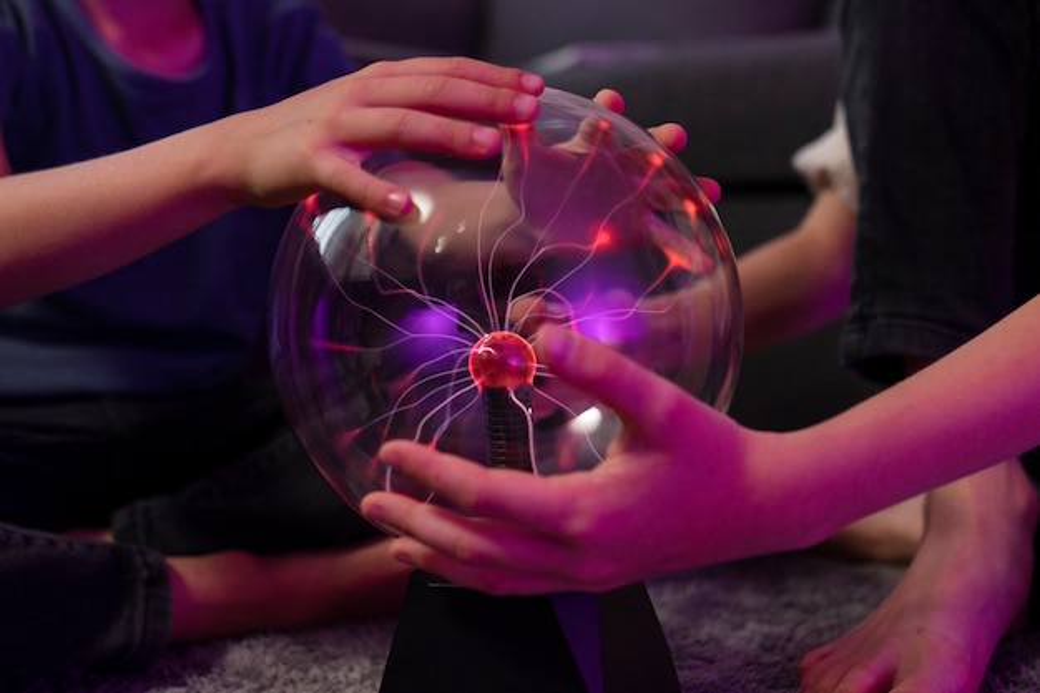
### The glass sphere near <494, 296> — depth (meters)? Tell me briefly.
About 0.802 m from the camera.

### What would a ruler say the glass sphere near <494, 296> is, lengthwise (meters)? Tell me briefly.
0.200 m end to end.

